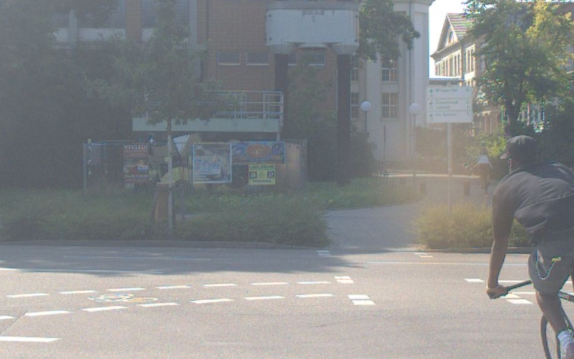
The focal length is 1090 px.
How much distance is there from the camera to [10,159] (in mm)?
43775

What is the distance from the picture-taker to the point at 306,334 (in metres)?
10.5

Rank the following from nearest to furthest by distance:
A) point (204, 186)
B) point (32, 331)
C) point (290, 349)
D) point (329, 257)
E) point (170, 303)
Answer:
point (290, 349) < point (32, 331) < point (170, 303) < point (329, 257) < point (204, 186)

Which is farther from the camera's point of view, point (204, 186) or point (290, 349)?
point (204, 186)

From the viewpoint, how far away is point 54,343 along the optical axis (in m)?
10.1

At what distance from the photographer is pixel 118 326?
11.2 meters

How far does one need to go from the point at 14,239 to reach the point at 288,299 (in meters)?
13.5

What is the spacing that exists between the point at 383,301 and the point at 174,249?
10353 millimetres

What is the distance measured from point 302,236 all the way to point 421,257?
3.80 metres

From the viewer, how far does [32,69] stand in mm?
37197

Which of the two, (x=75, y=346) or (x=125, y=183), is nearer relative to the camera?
(x=75, y=346)

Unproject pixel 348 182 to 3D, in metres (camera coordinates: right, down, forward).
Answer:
(2.34, 0.09, 41.71)

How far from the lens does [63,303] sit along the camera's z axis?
1317 centimetres

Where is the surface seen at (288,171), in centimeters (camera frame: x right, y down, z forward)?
(4, -25, 3591)

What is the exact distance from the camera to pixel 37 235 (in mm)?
25357

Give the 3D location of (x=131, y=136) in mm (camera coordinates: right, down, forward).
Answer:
(-6135, -1640, 43136)

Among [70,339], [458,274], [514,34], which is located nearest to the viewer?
[70,339]

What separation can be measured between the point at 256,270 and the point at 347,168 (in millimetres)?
24148

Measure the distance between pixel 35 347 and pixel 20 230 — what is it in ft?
53.1

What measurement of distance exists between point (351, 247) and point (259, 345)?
45.2 ft

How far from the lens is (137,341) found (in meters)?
9.95

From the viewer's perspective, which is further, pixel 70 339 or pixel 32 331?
pixel 32 331

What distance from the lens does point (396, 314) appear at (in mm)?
12051
